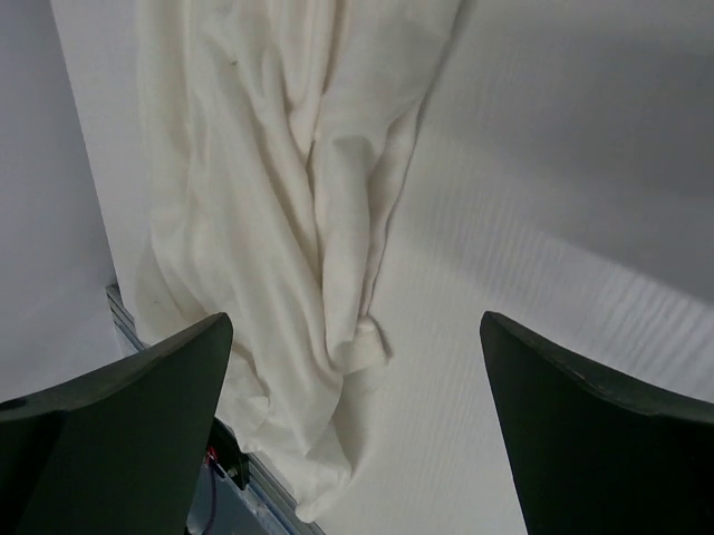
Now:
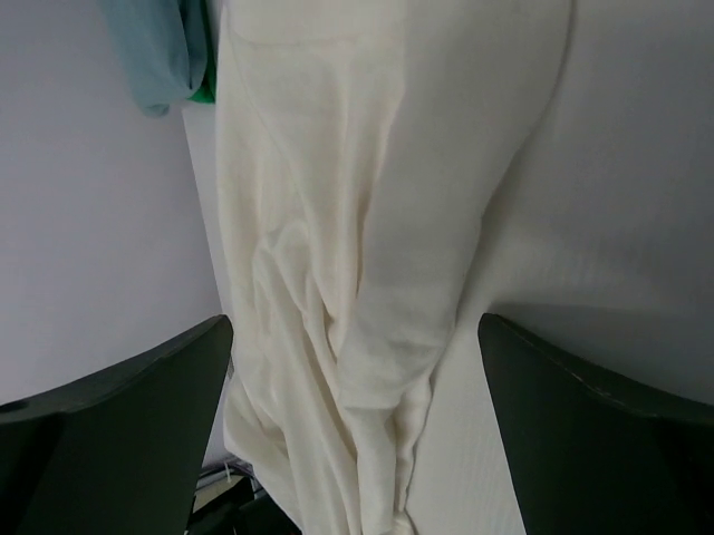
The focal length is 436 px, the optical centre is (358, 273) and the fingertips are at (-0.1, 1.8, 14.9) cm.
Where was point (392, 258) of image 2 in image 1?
out of view
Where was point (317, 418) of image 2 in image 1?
[274, 226]
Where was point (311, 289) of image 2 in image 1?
[270, 70]
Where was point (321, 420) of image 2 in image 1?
[280, 229]
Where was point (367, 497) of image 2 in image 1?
[335, 284]
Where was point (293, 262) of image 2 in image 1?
[250, 34]
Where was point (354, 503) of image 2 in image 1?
[317, 314]
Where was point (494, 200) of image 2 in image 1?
out of view
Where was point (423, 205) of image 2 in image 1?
out of view
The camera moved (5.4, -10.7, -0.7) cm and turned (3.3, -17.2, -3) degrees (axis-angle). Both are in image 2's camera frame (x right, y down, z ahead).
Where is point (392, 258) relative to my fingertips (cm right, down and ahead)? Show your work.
Same point in image 1: out of view, so can't triangulate
Depth ≈ 17.5 cm
Right of the camera = (x − centre x) × depth / focal length = (392 − 358) × 17.5 / 436 = 1.4 cm
Down from the camera = (y − centre y) × depth / focal length = (258 − 273) × 17.5 / 436 = -0.6 cm
From the fingertips = (right, down, depth) − fingertips = (1.4, -0.6, 17.5) − (-0.1, 1.8, 14.9) = (1.5, -2.4, 2.6) cm
Between the fingers? no
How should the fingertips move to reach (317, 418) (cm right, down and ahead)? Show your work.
Same point in image 1: (274, 226)
Lens distortion: small
Corrected for the turn = (274, 226) rotated by (-3.3, 17.2, 3) degrees = (408, 251)
Disparity in y = 251 − 418 = -167 px
Pixels from centre = 251 − 273 = -22 px
Depth = (focal length × move down − pixels from centre × move ahead) / disparity = (436 × (-10.7) − (-22) × (-0.7)) / (-167) = (-4665.2 − 15.4) / (-167) = -4680.6 / (-167) = 28.0 cm
Right of the camera = (x − centre x) × depth / focal length = (317 − 358) × 28.0 / 436 = -2.6 cm
Down from the camera = (y − centre y) × depth / focal length = (418 − 273) × 28.0 / 436 = 9.3 cm
From the fingertips = (right, down, depth) − fingertips = (-2.6, 9.3, 28.0) − (-0.1, 1.8, 14.9) = (-2.5, 7.5, 13.1) cm
Between the fingers? no
